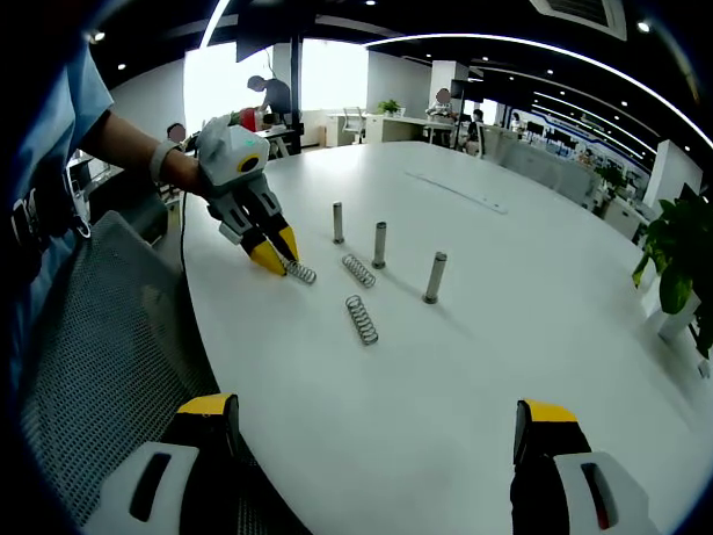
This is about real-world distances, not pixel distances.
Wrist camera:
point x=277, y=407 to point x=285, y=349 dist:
2.2 inches
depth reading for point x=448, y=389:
6.9 inches
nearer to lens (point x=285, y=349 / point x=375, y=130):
Point x=285, y=349
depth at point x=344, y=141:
156.6 inches
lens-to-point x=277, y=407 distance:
6.4 inches
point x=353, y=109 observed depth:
143.6 inches
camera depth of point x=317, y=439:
5.7 inches
